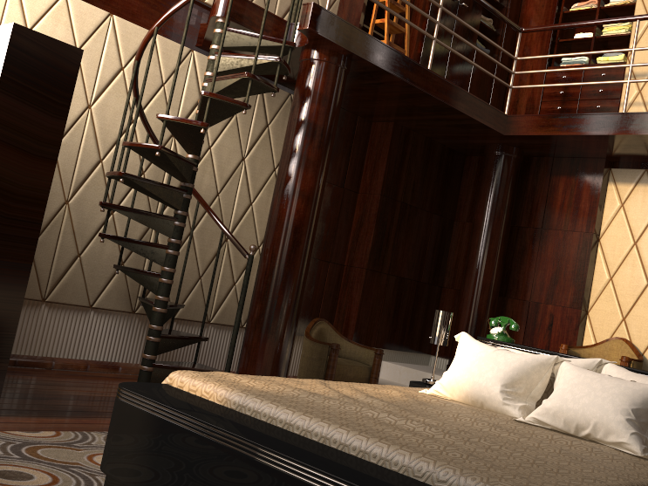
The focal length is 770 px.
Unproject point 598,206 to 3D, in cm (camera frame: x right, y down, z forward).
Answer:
(217, -29, 602)

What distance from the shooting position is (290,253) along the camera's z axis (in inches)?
184

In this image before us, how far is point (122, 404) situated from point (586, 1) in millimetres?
6053

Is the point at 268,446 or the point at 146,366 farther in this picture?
the point at 146,366

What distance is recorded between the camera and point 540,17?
22.5ft

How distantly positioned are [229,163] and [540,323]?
9.15 ft

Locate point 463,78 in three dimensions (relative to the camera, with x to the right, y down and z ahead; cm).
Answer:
(120, -141, 654)

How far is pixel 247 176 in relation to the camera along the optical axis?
18.3ft

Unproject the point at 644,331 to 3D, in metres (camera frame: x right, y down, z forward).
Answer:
(2.39, 0.66, 5.68)

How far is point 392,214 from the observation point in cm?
633

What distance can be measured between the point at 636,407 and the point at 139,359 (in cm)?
329

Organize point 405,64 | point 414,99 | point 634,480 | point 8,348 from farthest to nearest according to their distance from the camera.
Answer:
1. point 414,99
2. point 405,64
3. point 8,348
4. point 634,480

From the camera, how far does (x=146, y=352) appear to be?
4456 mm

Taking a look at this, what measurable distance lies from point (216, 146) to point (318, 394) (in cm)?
303

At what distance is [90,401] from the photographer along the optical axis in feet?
12.7

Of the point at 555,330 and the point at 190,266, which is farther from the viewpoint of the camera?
the point at 555,330

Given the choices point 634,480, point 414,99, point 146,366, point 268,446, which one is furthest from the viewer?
point 414,99

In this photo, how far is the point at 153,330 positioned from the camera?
176 inches

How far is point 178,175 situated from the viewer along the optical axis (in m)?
4.46

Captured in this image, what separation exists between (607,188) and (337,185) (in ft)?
7.10

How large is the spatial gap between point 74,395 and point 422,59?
146 inches

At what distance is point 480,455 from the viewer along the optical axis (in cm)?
212
